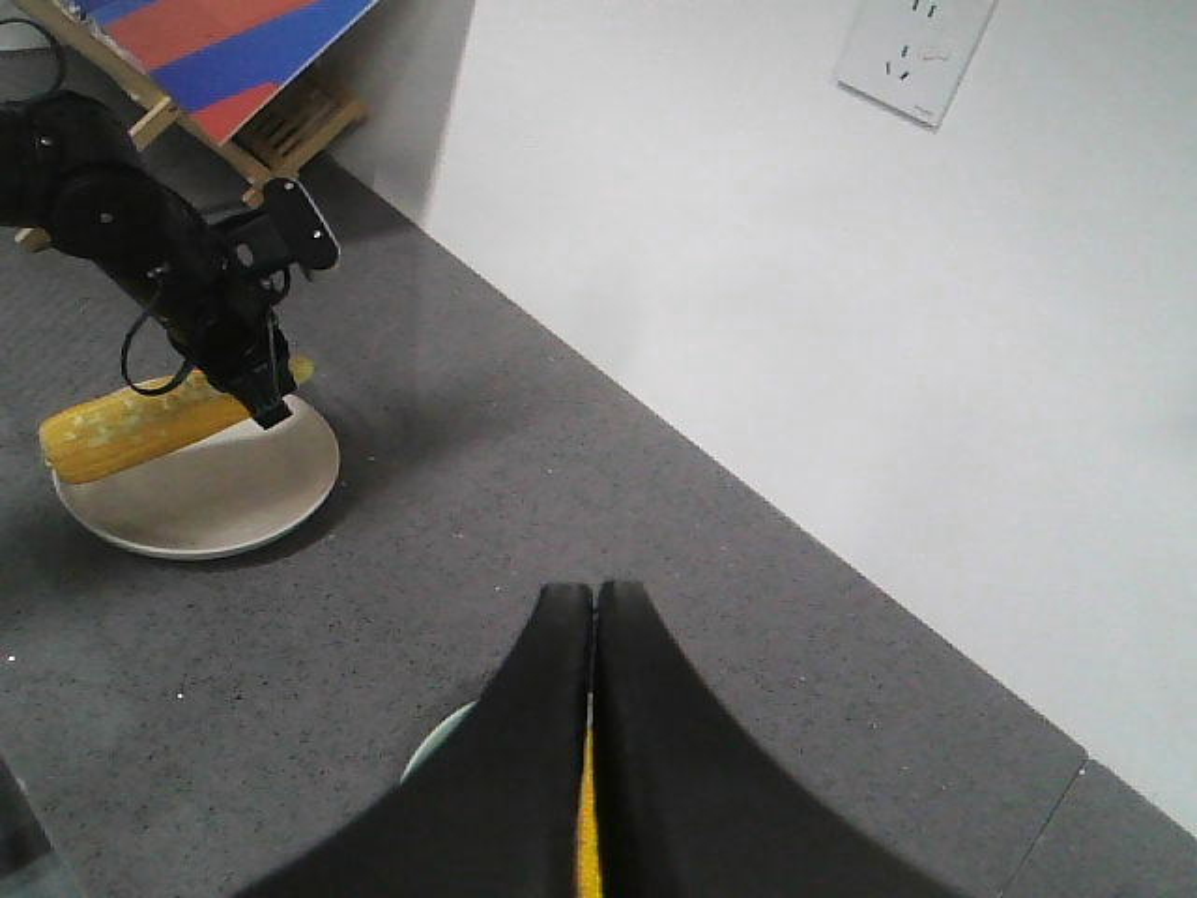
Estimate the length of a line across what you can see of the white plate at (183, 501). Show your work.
True size ≈ 17.7 cm
Opposite edges: (94, 532), (336, 450)
Apparent size = √((336 - 94)² + (532 - 450)²) = 256 px
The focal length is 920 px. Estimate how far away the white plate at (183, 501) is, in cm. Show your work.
Distance = focal length × true size / apparent size = 920 × 17.7 / 256 = 63.6 cm
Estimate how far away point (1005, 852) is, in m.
0.612
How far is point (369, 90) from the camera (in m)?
1.061
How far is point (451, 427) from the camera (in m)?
0.829
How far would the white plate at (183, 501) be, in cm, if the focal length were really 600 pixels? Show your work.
Distance = focal length × true size / apparent size = 600 × 17.7 / 256 = 41.5 cm
